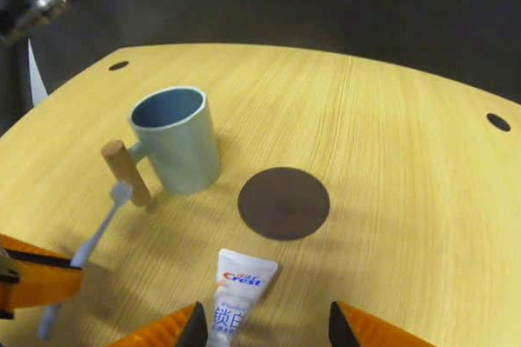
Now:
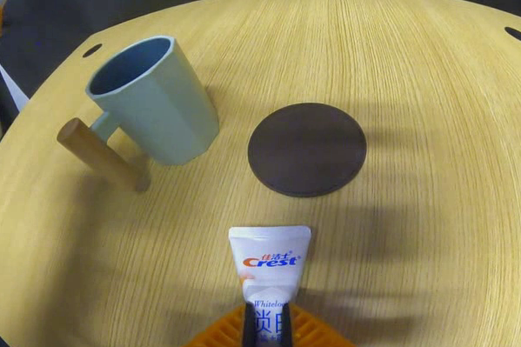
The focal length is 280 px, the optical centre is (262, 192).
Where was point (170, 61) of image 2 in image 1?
[201, 114]
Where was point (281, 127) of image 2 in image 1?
[268, 183]
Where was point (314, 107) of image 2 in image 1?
[297, 172]
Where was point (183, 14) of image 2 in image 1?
[209, 54]
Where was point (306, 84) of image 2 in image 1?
[295, 151]
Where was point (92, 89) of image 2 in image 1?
[134, 118]
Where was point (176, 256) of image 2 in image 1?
[165, 266]
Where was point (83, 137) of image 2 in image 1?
[122, 157]
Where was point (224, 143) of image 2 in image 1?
[222, 185]
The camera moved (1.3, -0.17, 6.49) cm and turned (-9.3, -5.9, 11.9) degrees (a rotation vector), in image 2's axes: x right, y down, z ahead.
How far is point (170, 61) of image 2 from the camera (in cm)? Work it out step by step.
Same point in image 1: (201, 114)
Lens distortion: too large to triangulate
Depth ≈ 16.0 cm
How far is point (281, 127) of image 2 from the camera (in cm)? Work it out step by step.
Same point in image 1: (268, 183)
Lens distortion: too large to triangulate
Depth ≈ 22.4 cm
